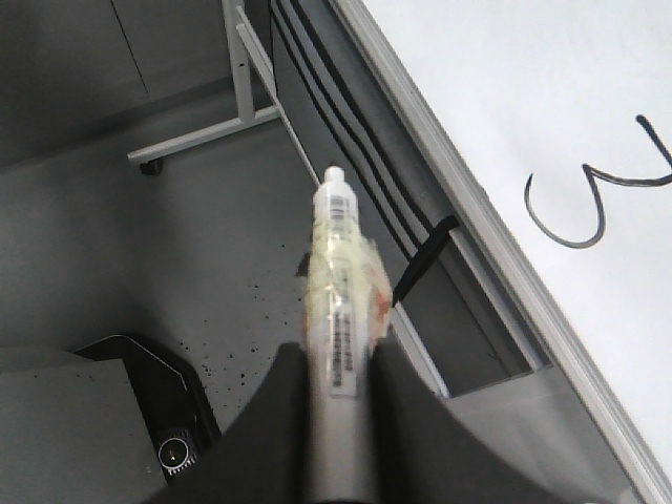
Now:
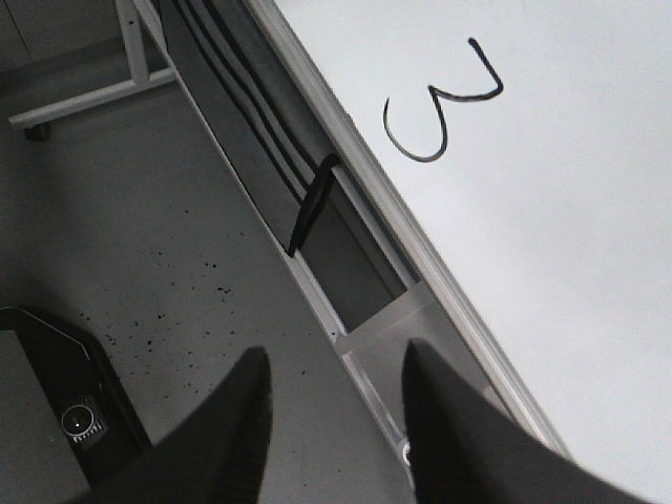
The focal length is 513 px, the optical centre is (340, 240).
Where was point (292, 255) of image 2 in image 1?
[393, 306]
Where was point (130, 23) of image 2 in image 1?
[241, 65]
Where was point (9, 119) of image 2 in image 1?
[128, 154]
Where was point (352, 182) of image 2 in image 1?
[471, 247]
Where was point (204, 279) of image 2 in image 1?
[296, 315]
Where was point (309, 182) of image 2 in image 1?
[421, 240]
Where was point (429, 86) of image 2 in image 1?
[584, 165]
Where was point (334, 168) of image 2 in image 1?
[452, 231]
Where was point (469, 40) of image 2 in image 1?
[637, 117]
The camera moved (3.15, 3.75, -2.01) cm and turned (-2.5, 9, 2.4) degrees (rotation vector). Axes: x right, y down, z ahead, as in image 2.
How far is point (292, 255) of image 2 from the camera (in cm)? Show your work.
Same point in image 1: (393, 306)
Lens distortion: small
With the camera's turn undone = (393, 306) rotated by (2.5, -9, -2.4) degrees = (314, 283)
Parallax in y = 283 - 255 = 28 px
Pixels from centre = 283 - 240 = 43 px
Depth = (focal length * move down - pixels from centre * move ahead) / parallax = (513 * 3.75 - 43 * (-2.01)) / 28 = (1923.75 - (-86.43)) / 28 = 2010.18 / 28 = 71.8 cm
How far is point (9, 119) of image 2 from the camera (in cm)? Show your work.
Same point in image 1: (128, 154)
Lens distortion: small
With the camera's turn undone = (128, 154) rotated by (2.5, -9, -2.4) degrees = (19, 134)
Parallax in y = 134 - 119 = 15 px
Pixels from centre = 134 - 240 = -106 px
Depth = (focal length * move down - pixels from centre * move ahead) / parallax = (513 * 3.75 - (-106) * (-2.01)) / 15 = (1923.75 - 213.06) / 15 = 1710.69 / 15 = 114.0 cm
